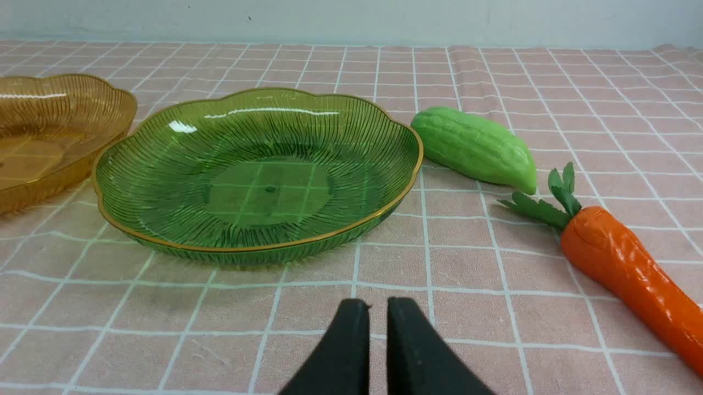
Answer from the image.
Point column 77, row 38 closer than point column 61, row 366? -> no
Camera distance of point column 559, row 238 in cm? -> 36.2
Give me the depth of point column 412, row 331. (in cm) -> 9.7
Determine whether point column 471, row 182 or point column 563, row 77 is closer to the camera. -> point column 471, row 182
